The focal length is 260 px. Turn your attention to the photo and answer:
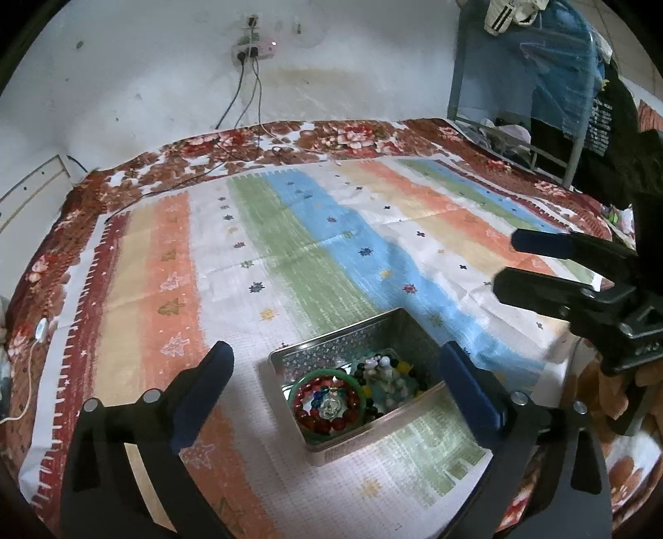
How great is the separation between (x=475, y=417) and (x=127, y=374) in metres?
0.346

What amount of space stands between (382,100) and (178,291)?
1.312 m

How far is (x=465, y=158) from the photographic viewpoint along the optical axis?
1.026 meters

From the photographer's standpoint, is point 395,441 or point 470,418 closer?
point 470,418

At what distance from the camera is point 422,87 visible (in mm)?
1124

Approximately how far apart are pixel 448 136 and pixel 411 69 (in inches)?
18.08

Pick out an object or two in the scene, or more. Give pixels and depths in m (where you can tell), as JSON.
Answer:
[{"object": "metal rack", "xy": [583, 123]}, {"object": "silver metal box", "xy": [332, 450], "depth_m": 0.152}, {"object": "green bangle", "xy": [301, 384]}, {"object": "red bead bracelet", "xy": [332, 424]}]

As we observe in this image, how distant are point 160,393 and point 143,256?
0.464m

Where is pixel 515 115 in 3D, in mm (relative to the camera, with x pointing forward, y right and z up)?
(1319, 1402, 1236)

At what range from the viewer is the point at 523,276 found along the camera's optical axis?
0.093 metres

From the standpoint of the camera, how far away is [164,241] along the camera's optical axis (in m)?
0.431

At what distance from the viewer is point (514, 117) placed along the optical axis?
132.6cm

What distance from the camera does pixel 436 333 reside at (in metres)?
0.305

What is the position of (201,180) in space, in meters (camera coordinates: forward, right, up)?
(0.664, -0.411, 0.285)

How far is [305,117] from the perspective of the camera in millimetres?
1034

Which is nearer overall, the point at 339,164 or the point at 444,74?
the point at 339,164

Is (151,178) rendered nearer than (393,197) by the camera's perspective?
No

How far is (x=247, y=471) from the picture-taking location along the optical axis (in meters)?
0.168
